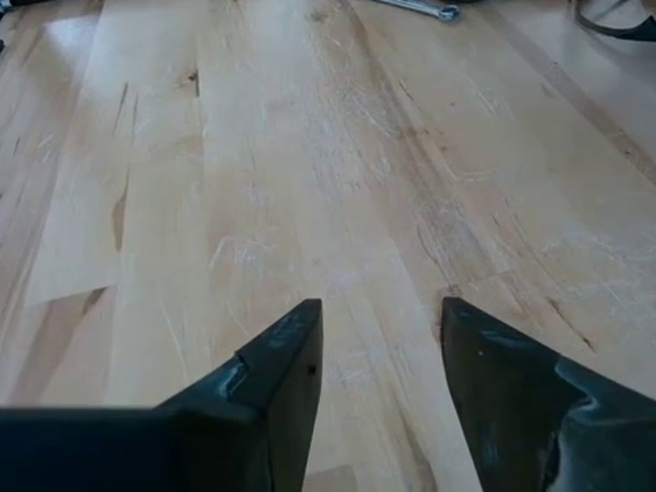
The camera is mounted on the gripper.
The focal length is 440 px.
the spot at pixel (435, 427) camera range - 6.1 inches
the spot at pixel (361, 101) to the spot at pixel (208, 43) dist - 6.1 inches
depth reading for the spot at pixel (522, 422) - 2.7 inches
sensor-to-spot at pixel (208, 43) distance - 14.1 inches
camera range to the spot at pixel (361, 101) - 11.1 inches
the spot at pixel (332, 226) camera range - 8.7 inches
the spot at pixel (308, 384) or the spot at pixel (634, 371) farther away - the spot at pixel (634, 371)
